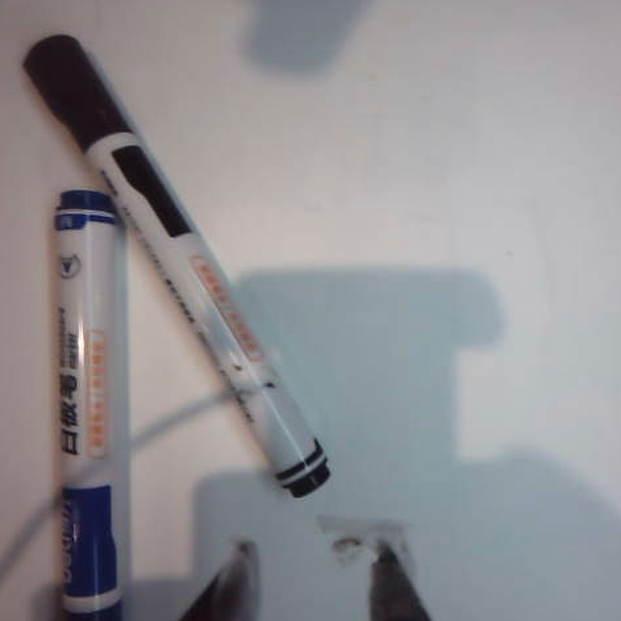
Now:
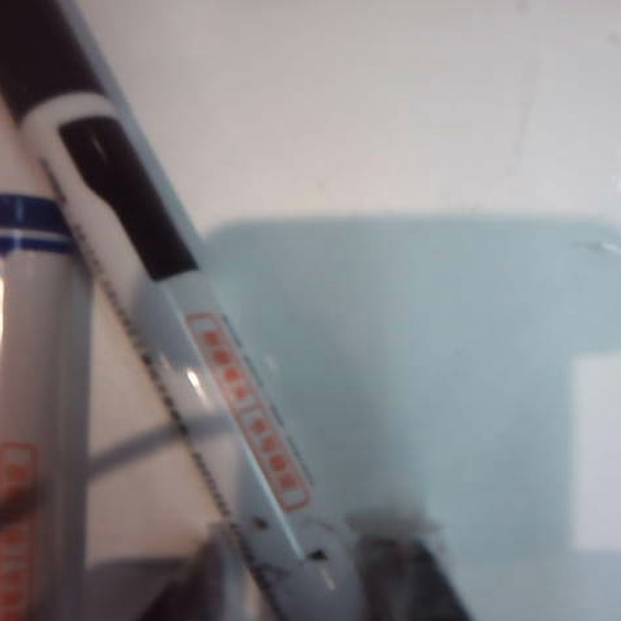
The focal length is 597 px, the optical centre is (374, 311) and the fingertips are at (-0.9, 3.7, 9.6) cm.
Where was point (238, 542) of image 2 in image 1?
[226, 381]
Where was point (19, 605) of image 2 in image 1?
[101, 421]
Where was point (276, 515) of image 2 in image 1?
[245, 362]
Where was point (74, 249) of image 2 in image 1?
[119, 221]
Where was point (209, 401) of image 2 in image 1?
[206, 303]
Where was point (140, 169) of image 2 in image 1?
[157, 175]
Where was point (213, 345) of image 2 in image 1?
[205, 272]
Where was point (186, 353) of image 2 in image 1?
[190, 277]
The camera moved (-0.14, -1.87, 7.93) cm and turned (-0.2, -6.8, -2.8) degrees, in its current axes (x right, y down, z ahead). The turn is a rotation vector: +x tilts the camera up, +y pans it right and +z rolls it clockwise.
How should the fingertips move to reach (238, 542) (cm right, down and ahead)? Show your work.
In image 1: (226, 381)
Lens distortion: small
With the camera's turn undone = (226, 381) rotated by (0.2, 6.8, 2.8) degrees = (296, 372)
Disparity in y = 372 - 542 = -170 px
Pixels from centre = 372 - 311 = 61 px
Depth = (focal length * move down - pixels from centre * move ahead) / disparity = (597 * (-1.87) - 61 * 7.93) / (-170) = (-1116.39 - 483.73) / (-170) = -1600.12 / (-170) = 9.4 cm
Right of the camera = (x - centre x) * depth / focal length = (238 - 374) * 9.4 / 597 = -2.1 cm
Down from the camera = (y - centre y) * depth / focal length = (542 - 311) * 9.4 / 597 = 3.6 cm
Offset = (right, down, depth) - fingertips = (-2.1, 3.6, 9.4) - (-0.9, 3.7, 9.6) = (-1.2, -0.1, -0.2) cm
Between the fingers? yes
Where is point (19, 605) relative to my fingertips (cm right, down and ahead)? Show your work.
In image 1: (101, 421)
Lens distortion: small
With the camera's turn undone = (101, 421) rotated by (0.2, 6.8, 2.8) degrees = (178, 403)
Disparity in y = 403 - 605 = -202 px
Pixels from centre = 403 - 311 = 92 px
Depth = (focal length * move down - pixels from centre * move ahead) / disparity = (597 * (-1.87) - 92 * 7.93) / (-202) = (-1116.39 - 729.56) / (-202) = -1845.95 / (-202) = 9.1 cm
Right of the camera = (x - centre x) * depth / focal length = (19 - 374) * 9.1 / 597 = -5.4 cm
Down from the camera = (y - centre y) * depth / focal length = (605 - 311) * 9.1 / 597 = 4.5 cm
Offset = (right, down, depth) - fingertips = (-5.4, 4.5, 9.1) - (-0.9, 3.7, 9.6) = (-4.5, 0.8, -0.5) cm
Between the fingers? maybe
